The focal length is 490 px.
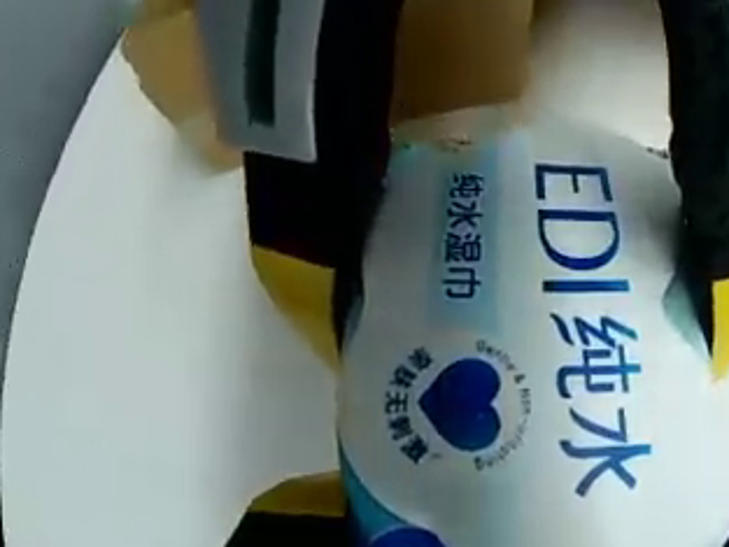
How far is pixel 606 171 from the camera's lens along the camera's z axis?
0.291 feet

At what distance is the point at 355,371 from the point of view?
0.090 meters

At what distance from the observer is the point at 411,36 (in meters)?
0.167

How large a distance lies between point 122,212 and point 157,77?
0.335 ft

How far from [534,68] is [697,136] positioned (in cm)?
17.3

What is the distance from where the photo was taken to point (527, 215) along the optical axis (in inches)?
3.48

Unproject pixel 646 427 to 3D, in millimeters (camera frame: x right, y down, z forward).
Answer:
(43, 26, 66)

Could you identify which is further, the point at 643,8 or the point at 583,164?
the point at 643,8

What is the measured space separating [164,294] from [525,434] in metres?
0.190

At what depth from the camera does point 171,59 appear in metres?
0.160

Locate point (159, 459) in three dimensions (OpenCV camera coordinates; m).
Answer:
(-0.095, 0.077, 0.192)

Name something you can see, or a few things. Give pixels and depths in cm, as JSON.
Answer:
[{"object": "brown cardboard shoe box", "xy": [469, 40], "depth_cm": 17.1}]

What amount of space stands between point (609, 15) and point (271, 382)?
0.244 metres

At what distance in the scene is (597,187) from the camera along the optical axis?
0.088m

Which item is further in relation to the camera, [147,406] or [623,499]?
[147,406]

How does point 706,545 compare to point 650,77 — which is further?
point 650,77

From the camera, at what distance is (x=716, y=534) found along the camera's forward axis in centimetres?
5.8

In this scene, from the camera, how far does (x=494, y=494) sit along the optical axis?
69 mm
